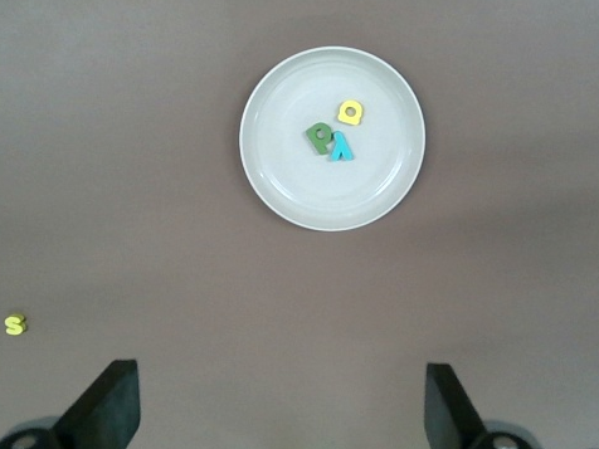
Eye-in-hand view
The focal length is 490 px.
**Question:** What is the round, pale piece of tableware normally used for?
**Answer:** It is normally used for serving or eating food.

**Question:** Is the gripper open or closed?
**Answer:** It is open

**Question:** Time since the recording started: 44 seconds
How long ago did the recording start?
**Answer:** The recording started 44 seconds ago.

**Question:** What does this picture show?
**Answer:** A round white plate holding three small colourful letters sits on a plain grey-brown surface, with another yellow letter off to the left and two dark gripper fingers at the bottom edge.

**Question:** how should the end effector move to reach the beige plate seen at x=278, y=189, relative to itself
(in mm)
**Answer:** Left by 31 mm, up by 24 mm and forward by 388 mm.

